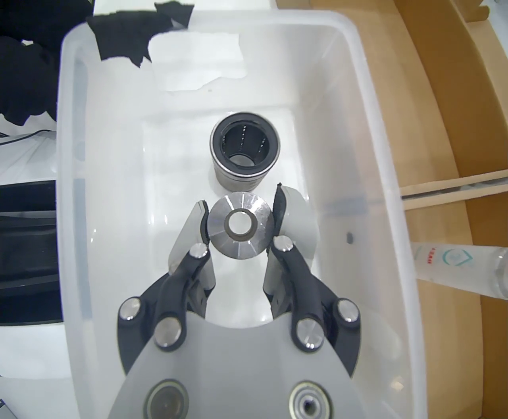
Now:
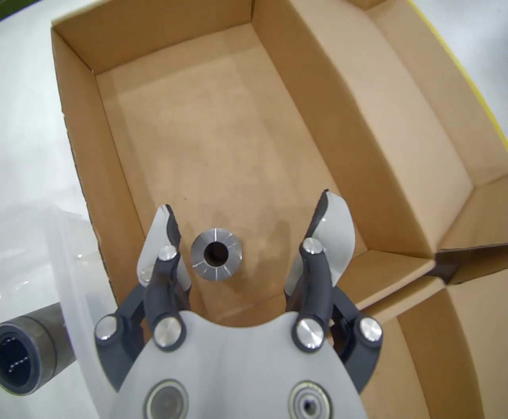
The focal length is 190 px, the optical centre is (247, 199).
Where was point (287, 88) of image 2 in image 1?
[417, 48]
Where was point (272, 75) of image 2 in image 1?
[406, 36]
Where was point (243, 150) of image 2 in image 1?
[385, 78]
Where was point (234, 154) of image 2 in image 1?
[378, 79]
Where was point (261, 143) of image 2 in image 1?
[397, 78]
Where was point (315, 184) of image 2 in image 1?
[431, 119]
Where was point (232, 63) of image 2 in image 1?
[379, 17]
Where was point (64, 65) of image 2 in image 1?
out of view
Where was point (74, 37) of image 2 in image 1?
out of view
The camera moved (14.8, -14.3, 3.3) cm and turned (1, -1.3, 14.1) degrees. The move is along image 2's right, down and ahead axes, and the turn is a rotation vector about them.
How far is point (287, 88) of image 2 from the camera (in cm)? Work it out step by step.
Same point in image 1: (417, 48)
Lens distortion: too large to triangulate
Depth ≈ 21.0 cm
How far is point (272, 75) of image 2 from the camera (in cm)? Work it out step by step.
Same point in image 1: (406, 36)
Lens distortion: too large to triangulate
Depth ≈ 21.5 cm
